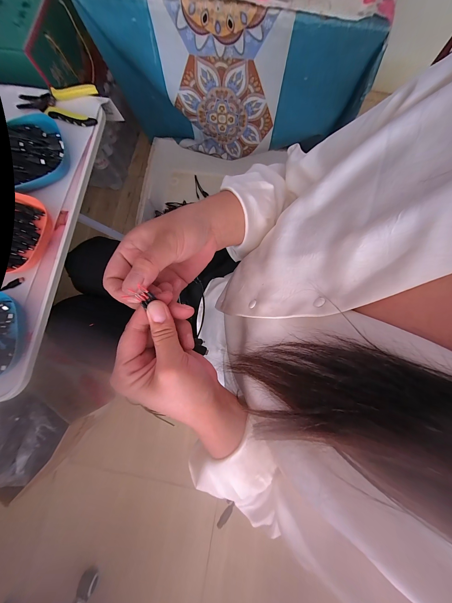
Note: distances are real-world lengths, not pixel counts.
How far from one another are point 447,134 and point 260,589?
1.99 meters

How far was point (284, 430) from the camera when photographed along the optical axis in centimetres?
17.9

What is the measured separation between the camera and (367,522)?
0.432 feet

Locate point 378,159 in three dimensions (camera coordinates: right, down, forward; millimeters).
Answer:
(130, -121, 185)

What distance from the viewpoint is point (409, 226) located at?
0.15 metres

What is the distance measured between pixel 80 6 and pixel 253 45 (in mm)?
398

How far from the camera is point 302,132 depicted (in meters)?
0.68

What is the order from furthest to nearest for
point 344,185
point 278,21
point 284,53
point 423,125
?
1. point 284,53
2. point 278,21
3. point 344,185
4. point 423,125

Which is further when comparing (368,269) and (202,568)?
(202,568)

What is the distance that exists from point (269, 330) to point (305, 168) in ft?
0.68

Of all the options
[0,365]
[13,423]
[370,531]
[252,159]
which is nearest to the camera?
[370,531]

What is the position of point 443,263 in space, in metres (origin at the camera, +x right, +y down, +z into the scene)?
(0.137, -0.024, 0.137)

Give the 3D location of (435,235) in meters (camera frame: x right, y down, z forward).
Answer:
(0.133, -0.042, 0.138)

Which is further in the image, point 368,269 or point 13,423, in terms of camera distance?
point 13,423

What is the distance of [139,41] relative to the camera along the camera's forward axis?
53.7 centimetres

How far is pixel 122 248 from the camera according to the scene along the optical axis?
0.20 metres

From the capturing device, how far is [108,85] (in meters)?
0.80

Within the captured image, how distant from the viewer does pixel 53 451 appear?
1.982 ft

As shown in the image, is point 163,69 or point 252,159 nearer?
point 163,69

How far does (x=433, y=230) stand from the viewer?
138mm

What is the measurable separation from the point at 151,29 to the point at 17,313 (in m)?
0.70

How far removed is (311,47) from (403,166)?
576 mm

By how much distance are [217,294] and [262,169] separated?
19.7 cm
